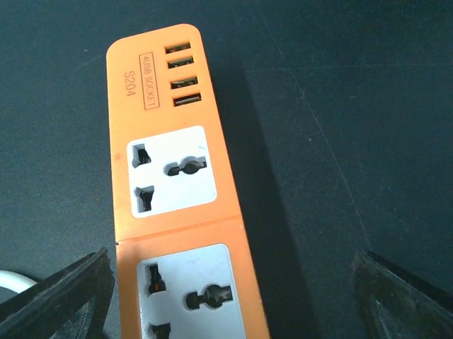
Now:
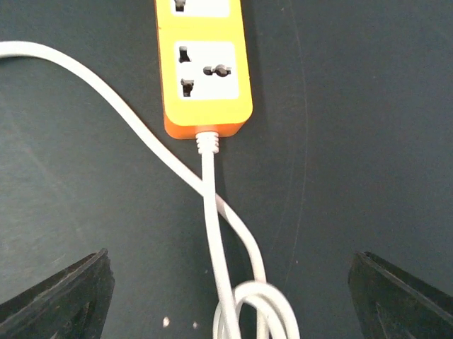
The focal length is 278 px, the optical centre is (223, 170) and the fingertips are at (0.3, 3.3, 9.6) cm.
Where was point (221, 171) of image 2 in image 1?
out of view
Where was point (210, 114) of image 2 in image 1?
out of view
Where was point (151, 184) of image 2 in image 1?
out of view
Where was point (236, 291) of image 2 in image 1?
out of view
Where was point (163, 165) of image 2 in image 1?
out of view
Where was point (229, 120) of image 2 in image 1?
out of view
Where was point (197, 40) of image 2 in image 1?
[170, 252]
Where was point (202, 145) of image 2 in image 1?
out of view
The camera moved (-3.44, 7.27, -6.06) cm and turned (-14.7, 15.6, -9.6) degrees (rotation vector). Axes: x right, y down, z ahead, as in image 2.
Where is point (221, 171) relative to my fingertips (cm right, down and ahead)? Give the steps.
In image 1: out of view, so can't triangulate
Depth ≈ 18.2 cm
Right of the camera = (x − centre x) × depth ÷ focal length = (221 − 223) × 18.2 ÷ 278 = -0.1 cm
Down from the camera = (y − centre y) × depth ÷ focal length = (171 − 170) × 18.2 ÷ 278 = 0.1 cm
From the fingertips = (right, down, depth) − fingertips = (-0.1, 0.1, 18.2) − (0.3, 3.3, 9.6) = (-0.4, -3.2, 8.6) cm
Is that point where the fingertips would close? no
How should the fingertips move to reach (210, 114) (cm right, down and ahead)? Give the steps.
In image 1: out of view, so can't triangulate
Depth ≈ 15.3 cm
Right of the camera = (x − centre x) × depth ÷ focal length = (210 − 223) × 15.3 ÷ 278 = -0.7 cm
Down from the camera = (y − centre y) × depth ÷ focal length = (114 − 170) × 15.3 ÷ 278 = -3.1 cm
From the fingertips = (right, down, depth) − fingertips = (-0.7, -3.1, 15.3) − (0.3, 3.3, 9.6) = (-1.0, -6.4, 5.7) cm
Is that point where the fingertips would close? no
